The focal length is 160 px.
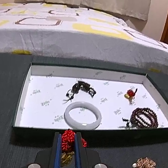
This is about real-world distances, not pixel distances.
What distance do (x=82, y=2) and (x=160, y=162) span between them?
1.90 metres

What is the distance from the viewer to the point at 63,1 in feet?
5.51

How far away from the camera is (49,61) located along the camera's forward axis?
524 mm

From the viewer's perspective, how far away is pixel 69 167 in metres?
0.20

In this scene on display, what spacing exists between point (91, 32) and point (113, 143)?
0.45 meters

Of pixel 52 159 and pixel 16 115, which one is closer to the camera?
pixel 52 159

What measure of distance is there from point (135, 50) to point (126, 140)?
1.497ft

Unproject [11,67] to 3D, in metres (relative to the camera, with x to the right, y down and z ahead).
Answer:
(-0.213, -0.053, 0.427)

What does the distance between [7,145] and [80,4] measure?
188.9 cm

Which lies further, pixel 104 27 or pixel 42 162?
pixel 104 27

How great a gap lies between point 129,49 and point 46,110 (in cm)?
45.8

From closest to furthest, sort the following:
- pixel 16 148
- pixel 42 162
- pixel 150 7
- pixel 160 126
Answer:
pixel 42 162 < pixel 16 148 < pixel 160 126 < pixel 150 7

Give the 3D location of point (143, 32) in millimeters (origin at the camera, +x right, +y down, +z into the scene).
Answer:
(859, -745, 2052)

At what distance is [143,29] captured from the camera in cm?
202.7

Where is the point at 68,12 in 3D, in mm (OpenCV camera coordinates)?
(-110, -581, 1177)

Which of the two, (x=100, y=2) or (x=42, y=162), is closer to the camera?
(x=42, y=162)

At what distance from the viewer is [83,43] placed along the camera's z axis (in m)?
0.58

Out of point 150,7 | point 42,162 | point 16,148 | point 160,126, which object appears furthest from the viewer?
point 150,7

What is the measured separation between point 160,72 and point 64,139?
2.168 ft

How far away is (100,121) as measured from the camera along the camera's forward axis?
0.28 m

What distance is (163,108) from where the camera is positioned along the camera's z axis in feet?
1.15

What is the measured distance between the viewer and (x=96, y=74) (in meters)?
0.41

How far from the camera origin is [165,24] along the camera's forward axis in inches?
78.79
